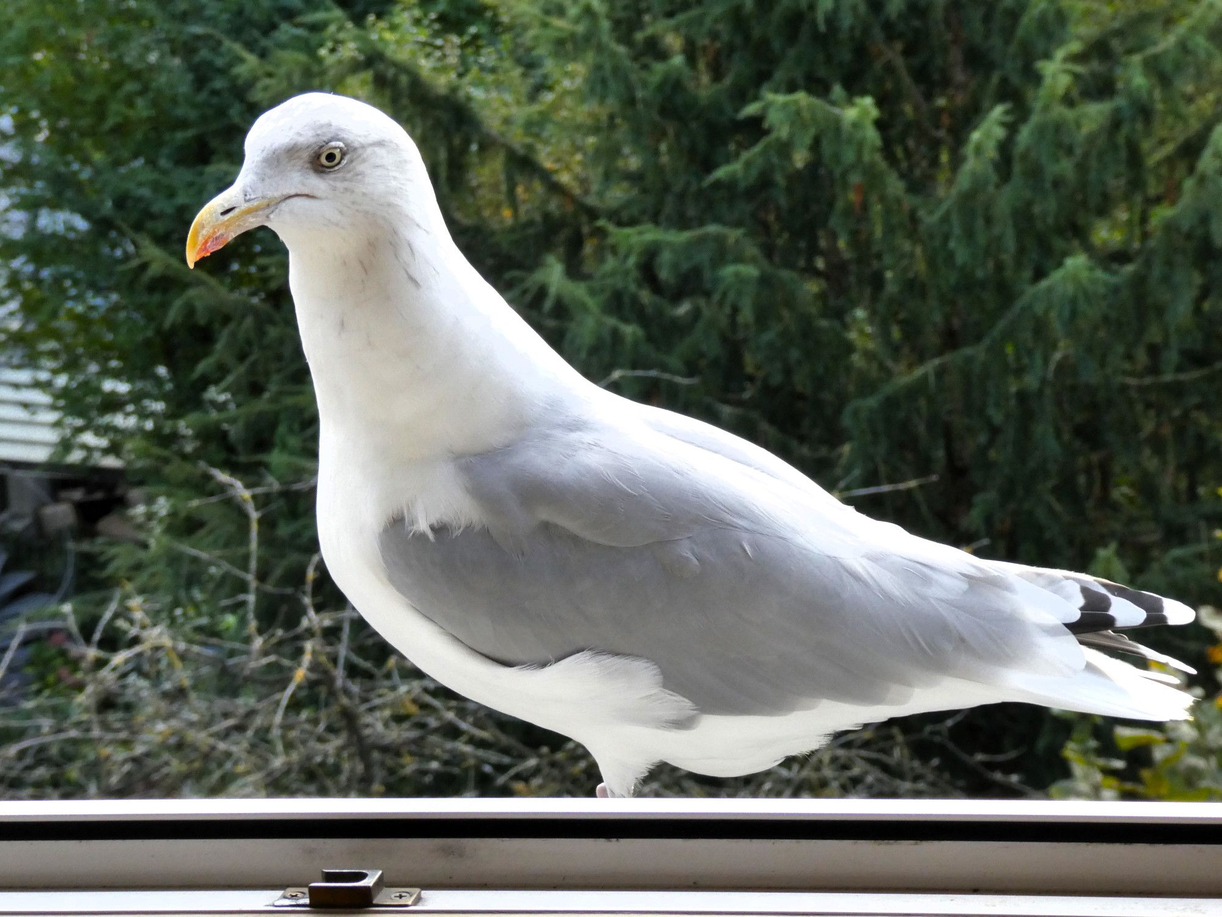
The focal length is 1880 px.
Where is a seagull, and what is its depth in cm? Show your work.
Position in the image: (619, 511)
Endpoints: (187, 254), (1184, 716)
Apparent size = √((1184 − 187)² + (716 − 254)²) = 1099 px
Physical size ≈ 53.2 cm
Distance = focal length × physical size ÷ apparent size = 1880 × 53.2 ÷ 1099 = 91.0 cm
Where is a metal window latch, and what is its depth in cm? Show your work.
Position in the image: (348, 891)
Endpoints: (271, 902), (419, 890)
Apparent size = √((419 − 271)² + (902 − 890)²) = 148 px
Physical size ≈ 7.3 cm
Distance = focal length × physical size ÷ apparent size = 1880 × 7.3 ÷ 148 = 92.7 cm
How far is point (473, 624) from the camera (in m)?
0.90
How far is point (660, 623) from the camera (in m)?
0.91
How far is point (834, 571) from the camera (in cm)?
92.2
